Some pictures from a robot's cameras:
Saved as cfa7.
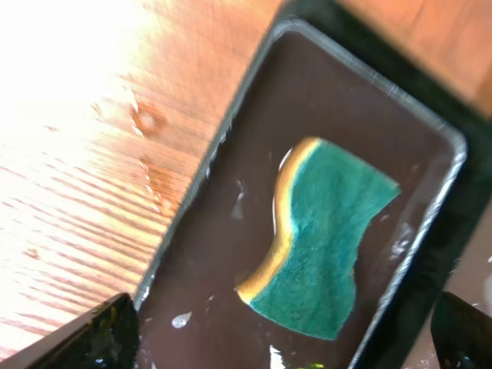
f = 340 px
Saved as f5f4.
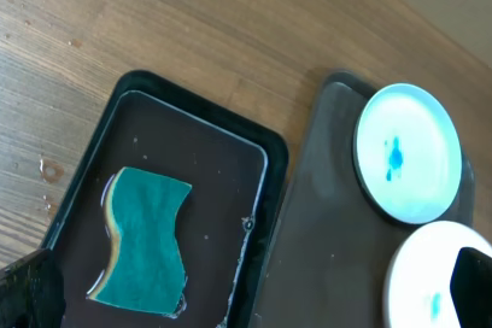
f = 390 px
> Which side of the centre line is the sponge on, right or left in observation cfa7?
Right.
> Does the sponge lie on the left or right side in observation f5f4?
Left.
